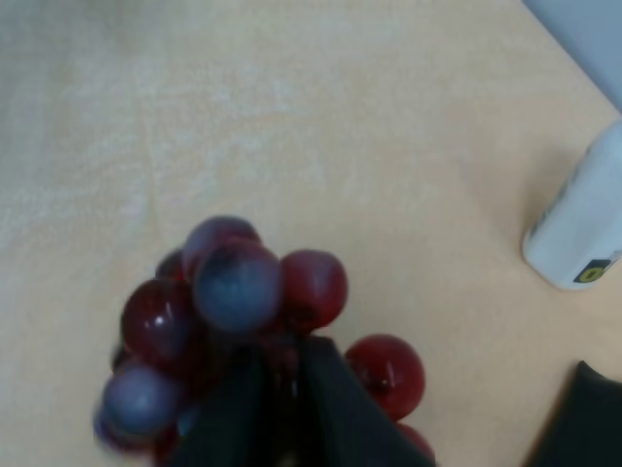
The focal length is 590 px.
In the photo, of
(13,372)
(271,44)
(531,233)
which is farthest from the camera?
(271,44)

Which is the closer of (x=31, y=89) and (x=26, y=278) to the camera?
(x=26, y=278)

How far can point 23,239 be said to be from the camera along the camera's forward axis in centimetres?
33.9

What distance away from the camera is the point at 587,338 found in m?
0.341

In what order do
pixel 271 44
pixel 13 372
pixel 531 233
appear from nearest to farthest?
pixel 13 372
pixel 531 233
pixel 271 44

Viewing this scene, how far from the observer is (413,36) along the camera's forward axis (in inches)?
18.85

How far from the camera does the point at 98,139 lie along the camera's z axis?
0.385 m

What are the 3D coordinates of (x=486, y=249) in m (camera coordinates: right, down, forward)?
(0.104, 0.002, 0.368)

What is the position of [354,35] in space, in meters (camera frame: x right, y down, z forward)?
(0.029, -0.165, 0.472)

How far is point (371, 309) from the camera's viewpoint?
0.337 meters

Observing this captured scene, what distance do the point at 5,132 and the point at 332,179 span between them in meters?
0.209

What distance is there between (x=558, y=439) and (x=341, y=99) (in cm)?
26.1

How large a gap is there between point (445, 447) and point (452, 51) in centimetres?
31.1

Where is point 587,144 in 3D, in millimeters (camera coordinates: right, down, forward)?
(193, -72, 430)

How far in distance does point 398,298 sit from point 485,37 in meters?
0.262

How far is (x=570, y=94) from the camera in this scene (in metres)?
0.458

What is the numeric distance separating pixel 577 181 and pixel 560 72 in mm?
190

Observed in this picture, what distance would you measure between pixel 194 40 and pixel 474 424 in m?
0.331

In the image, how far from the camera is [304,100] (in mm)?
425

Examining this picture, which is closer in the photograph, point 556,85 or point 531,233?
point 531,233

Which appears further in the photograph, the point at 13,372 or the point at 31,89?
the point at 31,89

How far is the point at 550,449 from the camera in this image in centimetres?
29.3

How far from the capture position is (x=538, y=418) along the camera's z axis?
311mm
